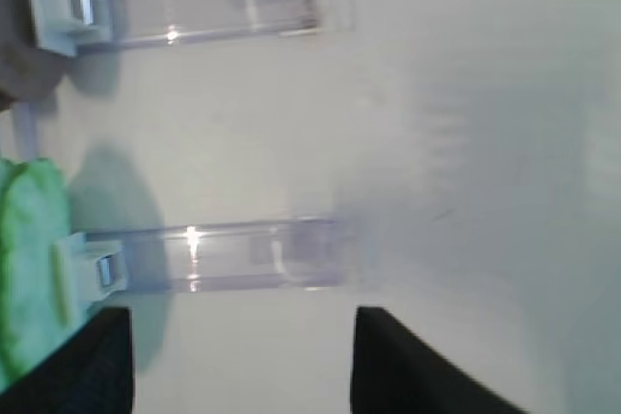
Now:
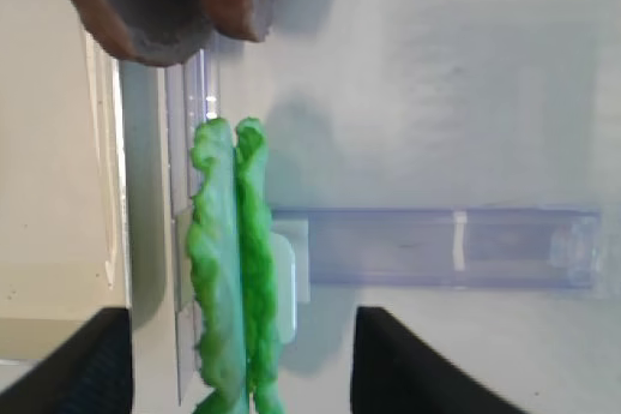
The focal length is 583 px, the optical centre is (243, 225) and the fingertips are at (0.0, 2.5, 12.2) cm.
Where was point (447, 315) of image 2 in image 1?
[239, 312]
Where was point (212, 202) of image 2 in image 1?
out of view
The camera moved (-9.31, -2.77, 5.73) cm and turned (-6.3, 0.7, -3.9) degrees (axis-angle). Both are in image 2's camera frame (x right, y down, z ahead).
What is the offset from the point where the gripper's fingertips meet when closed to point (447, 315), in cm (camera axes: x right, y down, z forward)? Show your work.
Match in image 1: (239, 312)
Lens distortion: small
Without the rotation = (239, 312) rotated by (6.3, -0.7, 3.9) degrees = (228, 247)
Parallax in x = 228 − 447 = -219 px
Pixels from centre = 228 − 243 = -15 px
Depth = (focal length × move right − pixels from centre × move ahead) / parallax = (583 × (-9.31) − (-15) × 5.73) / (-219) = (-5427.73 − (-85.95)) / (-219) = -5341.78 / (-219) = 24.4 cm
Right of the camera = (x − centre x) × depth / focal length = (447 − 243) × 24.4 / 583 = 8.5 cm
Down from the camera = (y − centre y) × depth / focal length = (315 − 225) × 24.4 / 583 = 3.8 cm
Offset = (right, down, depth) − fingertips = (8.5, 3.8, 24.4) − (0.0, 2.5, 12.2) = (8.5, 1.3, 12.2) cm
Is that point where the fingertips would close? no
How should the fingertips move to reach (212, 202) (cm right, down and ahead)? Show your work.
Match in image 1: out of view, so can't triangulate
Depth ≈ 13.8 cm
Right of the camera = (x − centre x) × depth / focal length = (212 − 243) × 13.8 / 583 = -0.7 cm
Down from the camera = (y − centre y) × depth / focal length = (202 − 225) × 13.8 / 583 = -0.5 cm
Offset = (right, down, depth) − fingertips = (-0.7, -0.5, 13.8) − (0.0, 2.5, 12.2) = (-0.7, -3.0, 1.6) cm
Is that point where the fingertips would close? no
